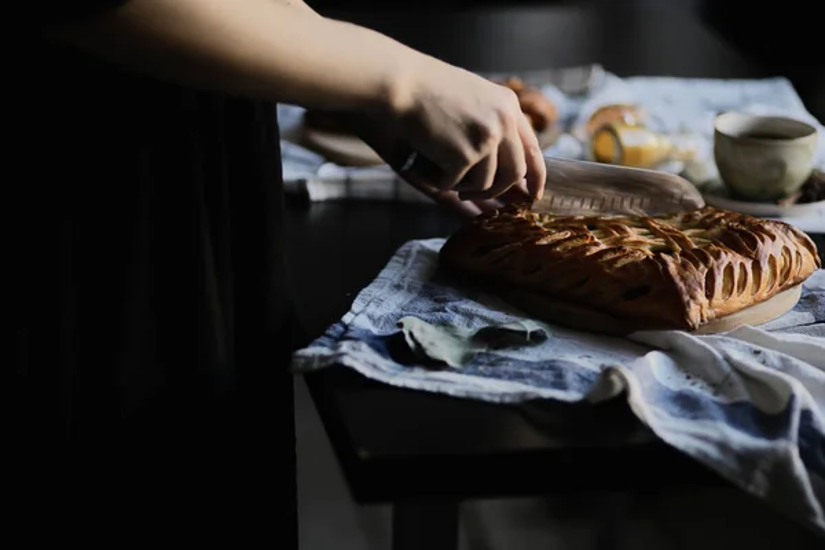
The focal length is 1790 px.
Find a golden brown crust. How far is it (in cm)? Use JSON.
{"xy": [635, 263], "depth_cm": 132.5}
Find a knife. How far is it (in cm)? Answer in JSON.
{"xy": [612, 190], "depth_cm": 145.4}
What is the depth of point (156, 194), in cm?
125.2
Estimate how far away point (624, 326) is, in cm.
131.7
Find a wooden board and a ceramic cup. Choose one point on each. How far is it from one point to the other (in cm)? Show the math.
Wooden board: at (626, 326), depth ≈ 131.6 cm
Ceramic cup: at (763, 154), depth ≈ 158.6 cm
Offset across the image ≈ 21.2 cm
Depth offset = 158.6 - 131.6 = 27.0 cm
Distance = √(offset across the image² + depth offset²) = √(21.2² + 27.0²) = 34.3 cm
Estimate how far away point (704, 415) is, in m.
1.204
